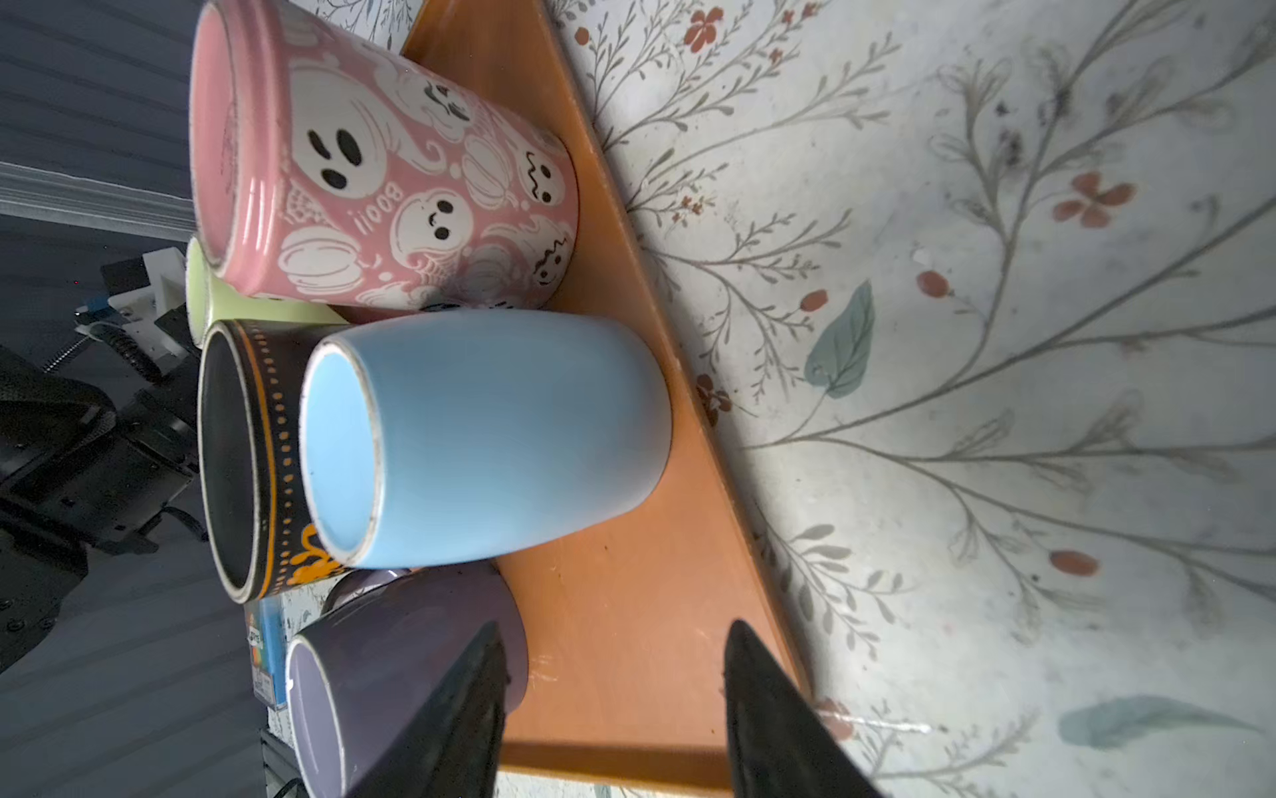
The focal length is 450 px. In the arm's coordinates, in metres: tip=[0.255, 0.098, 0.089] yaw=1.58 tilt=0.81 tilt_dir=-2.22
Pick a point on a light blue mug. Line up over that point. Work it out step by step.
Light blue mug: at (485, 425)
Where the gripper would land: (742, 551)
Gap right in the picture ≈ -0.040 m
Gap up in the picture ≈ 0.042 m
Picture right, in the arm's axes = (cos(yaw), sin(yaw)) = (cos(1.58), sin(1.58)) = (-0.009, 1.000)
Picture up, in the arm's axes = (-sin(yaw), cos(yaw)) = (-1.000, -0.009)
Move = gap right · picture right + gap up · picture up = -0.040 · (-0.009, 1.000) + 0.042 · (-1.000, -0.009) = (-0.042, -0.040) m
Goal = tip + move = (0.255, 0.098) + (-0.042, -0.040) = (0.213, 0.058) m
Distance to move = √((-0.042)² + (-0.040)²) = 0.058 m
Lined up before moving (within 0.02 m)? 0.058 ≥ 0.02, so no
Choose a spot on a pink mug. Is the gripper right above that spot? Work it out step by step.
Pink mug: at (379, 192)
Where the gripper would land: (742, 551)
Gap right in the picture ≈ -0.081 m
Gap up in the picture ≈ 0.107 m
Picture right, in the arm's axes = (cos(yaw), sin(yaw)) = (cos(1.58), sin(1.58)) = (-0.009, 1.000)
Picture up, in the arm's axes = (-sin(yaw), cos(yaw)) = (-1.000, -0.009)
Move = gap right · picture right + gap up · picture up = -0.081 · (-0.009, 1.000) + 0.107 · (-1.000, -0.009) = (-0.106, -0.082) m
Goal = tip + move = (0.255, 0.098) + (-0.106, -0.082) = (0.149, 0.016) m
Distance to move = √((-0.106)² + (-0.082)²) = 0.134 m
Lined up (within 0.02 m)? 0.134 ≥ 0.02, so no
